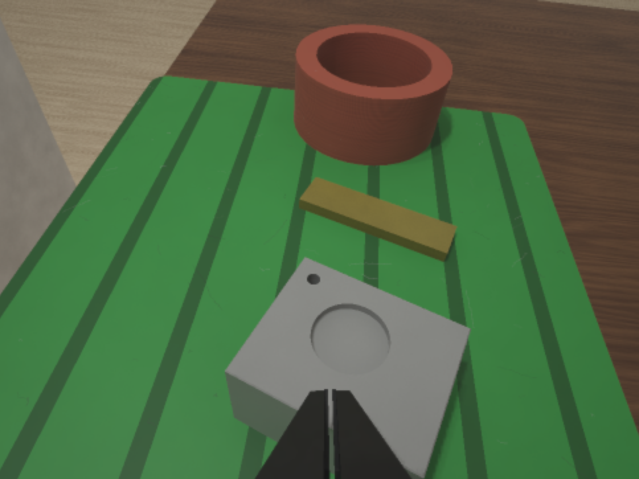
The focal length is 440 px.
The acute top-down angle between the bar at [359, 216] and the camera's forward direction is 70°.
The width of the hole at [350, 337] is 3 centimetres.
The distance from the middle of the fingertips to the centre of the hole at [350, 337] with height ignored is 4 centimetres.
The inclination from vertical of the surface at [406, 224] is 90°.
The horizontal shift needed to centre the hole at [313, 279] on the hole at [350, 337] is 3 centimetres.
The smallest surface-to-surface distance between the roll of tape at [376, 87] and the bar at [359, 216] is 3 centimetres.
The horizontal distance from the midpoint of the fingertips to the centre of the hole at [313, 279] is 6 centimetres.
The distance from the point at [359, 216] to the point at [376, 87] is 8 centimetres.
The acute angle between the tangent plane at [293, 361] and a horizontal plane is 0°.
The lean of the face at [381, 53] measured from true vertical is 0°.
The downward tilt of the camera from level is 47°.
